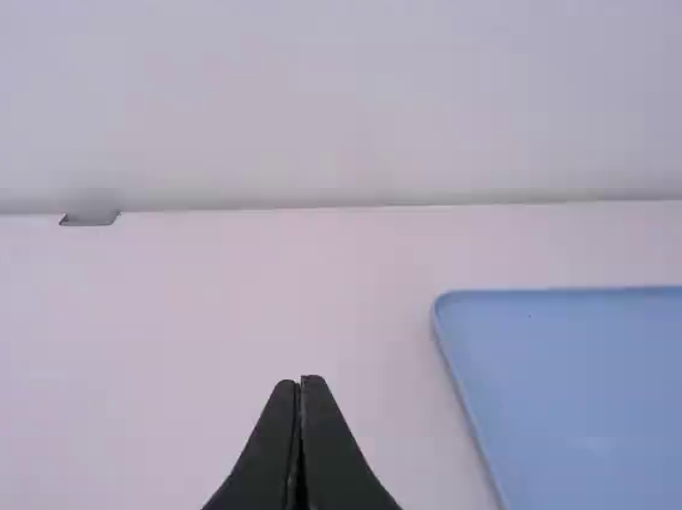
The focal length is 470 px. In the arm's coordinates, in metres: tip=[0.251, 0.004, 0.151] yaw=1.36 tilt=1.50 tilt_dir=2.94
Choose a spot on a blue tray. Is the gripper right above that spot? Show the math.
Blue tray: pixel (573, 394)
Going straight down, the gripper lands: below the picture
Offset right in the picture ≈ 0.188 m
Offset up in the picture ≈ 0.164 m
Picture right, in the arm's axes = (cos(yaw), sin(yaw)) = (cos(1.36), sin(1.36)) = (0.209, 0.978)
Picture up, in the arm's axes = (-sin(yaw), cos(yaw)) = (-0.978, 0.209)
Move = offset right * picture right + offset up * picture up = 0.188 * (0.209, 0.978) + 0.164 * (-0.978, 0.209) = (-0.121, 0.218) m
Target = tip + move = (0.251, 0.004) + (-0.121, 0.218) = (0.130, 0.222) m
Length of the move = sqrt((-0.121)^2 + 0.218^2) = 0.249 m
Lined up (within 0.02 m)? 0.249 >= 0.02, so no
